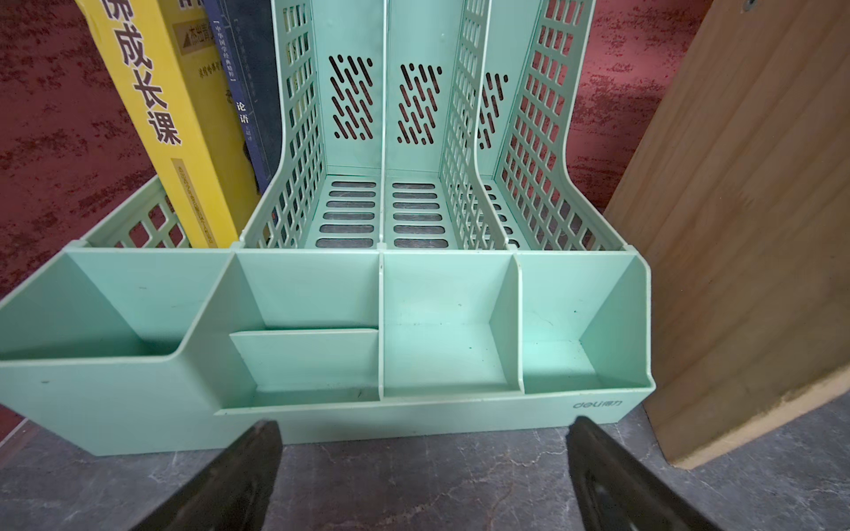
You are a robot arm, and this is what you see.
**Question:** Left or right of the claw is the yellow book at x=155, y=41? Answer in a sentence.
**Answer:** The yellow book at x=155, y=41 is positioned to the gripper's left.

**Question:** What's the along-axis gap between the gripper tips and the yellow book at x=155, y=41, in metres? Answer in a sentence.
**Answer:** Looking down the gripper's axis, the fingertips are behind the yellow book at x=155, y=41 by 0.132 m.

